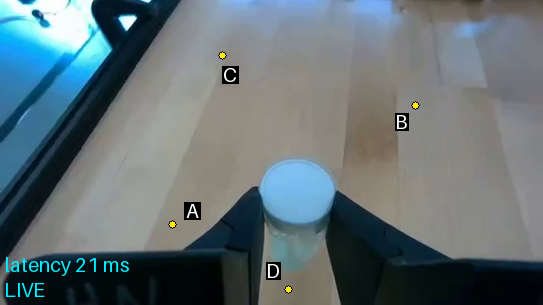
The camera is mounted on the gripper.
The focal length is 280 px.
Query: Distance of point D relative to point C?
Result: The segment joining point C and point D has a length of 0.256 metres.
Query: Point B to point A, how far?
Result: From point B to point A it is 0.250 metres.
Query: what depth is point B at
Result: The camera is separated from point B by 0.272 metres.
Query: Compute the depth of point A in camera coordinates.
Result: From the look of it, point A is 0.216 metres from the camera.
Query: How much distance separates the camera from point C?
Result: Point C appears at a camera distance of 0.319 metres.
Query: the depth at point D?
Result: From where the picture was taken, point D is about 0.190 metres away.
